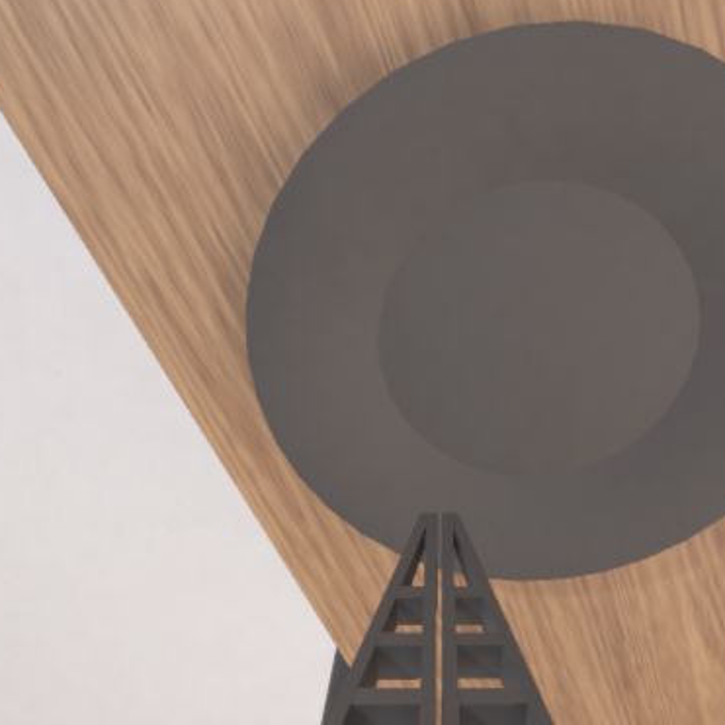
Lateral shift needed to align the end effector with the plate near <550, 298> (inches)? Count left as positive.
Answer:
-1.7
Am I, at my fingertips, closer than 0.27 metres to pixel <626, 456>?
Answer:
yes
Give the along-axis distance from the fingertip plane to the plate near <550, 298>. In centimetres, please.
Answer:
10.2
